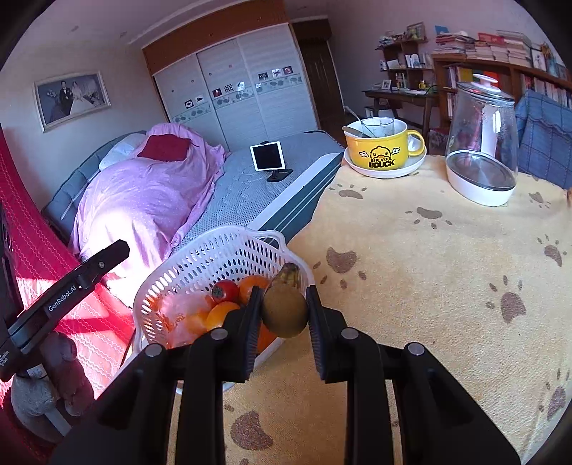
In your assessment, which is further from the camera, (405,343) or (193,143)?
(193,143)

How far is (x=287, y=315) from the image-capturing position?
0.336 ft

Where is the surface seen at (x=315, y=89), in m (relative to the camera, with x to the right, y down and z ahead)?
(0.731, -3.398, 4.262)

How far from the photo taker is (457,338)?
0.148 m

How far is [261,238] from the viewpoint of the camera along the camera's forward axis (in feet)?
0.786

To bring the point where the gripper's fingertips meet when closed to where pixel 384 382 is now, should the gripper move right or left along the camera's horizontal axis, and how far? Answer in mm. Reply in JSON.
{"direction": "right", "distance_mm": 29}

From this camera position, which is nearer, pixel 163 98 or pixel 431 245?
pixel 431 245

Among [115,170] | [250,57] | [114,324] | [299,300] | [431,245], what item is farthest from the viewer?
[250,57]

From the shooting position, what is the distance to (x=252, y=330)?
8.4 cm

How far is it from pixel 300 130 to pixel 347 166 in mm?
3272

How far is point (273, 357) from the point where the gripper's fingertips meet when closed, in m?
0.111

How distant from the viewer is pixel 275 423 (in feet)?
0.468

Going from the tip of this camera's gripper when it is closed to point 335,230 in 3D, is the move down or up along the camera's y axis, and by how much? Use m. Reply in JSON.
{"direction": "up", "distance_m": 0.044}

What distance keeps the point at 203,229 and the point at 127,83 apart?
288.7 cm

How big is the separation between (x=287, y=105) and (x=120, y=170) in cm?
276.5

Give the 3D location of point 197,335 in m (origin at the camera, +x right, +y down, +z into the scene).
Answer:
(-0.084, 0.096, 0.186)

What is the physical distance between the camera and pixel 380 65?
1.931 meters

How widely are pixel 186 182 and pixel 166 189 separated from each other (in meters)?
0.227

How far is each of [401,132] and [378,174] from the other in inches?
3.71

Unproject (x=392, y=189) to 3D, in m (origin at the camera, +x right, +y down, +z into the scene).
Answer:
(0.191, -0.081, 0.350)

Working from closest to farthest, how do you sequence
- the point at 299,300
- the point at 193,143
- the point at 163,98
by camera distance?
1. the point at 299,300
2. the point at 193,143
3. the point at 163,98

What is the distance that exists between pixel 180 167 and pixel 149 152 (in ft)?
1.537

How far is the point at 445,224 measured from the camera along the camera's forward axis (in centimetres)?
24.6

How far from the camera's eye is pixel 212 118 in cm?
311.4

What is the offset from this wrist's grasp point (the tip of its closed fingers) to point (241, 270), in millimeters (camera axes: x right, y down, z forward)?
(-57, 10, 154)

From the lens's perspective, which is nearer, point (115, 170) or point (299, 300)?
point (299, 300)

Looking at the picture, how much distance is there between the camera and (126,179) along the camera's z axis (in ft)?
3.481
